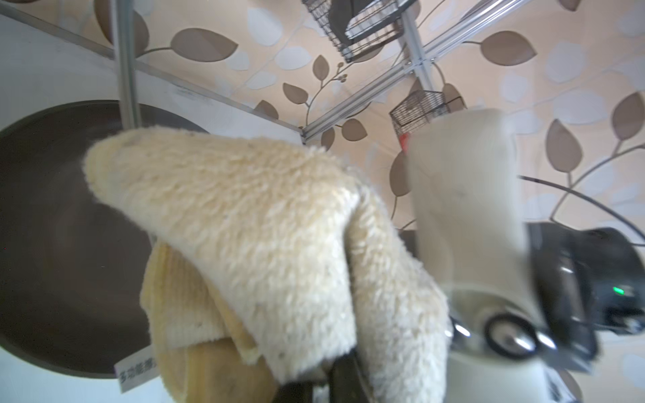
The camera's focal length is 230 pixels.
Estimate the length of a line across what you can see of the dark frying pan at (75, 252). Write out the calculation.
Physical size ≈ 25.1 cm
Edge pixels: (75, 102), (75, 374)
Size in the image = 374 − 102 = 272 px
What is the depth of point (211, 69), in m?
0.476
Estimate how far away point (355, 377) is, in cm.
6.4
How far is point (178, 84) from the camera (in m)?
0.457
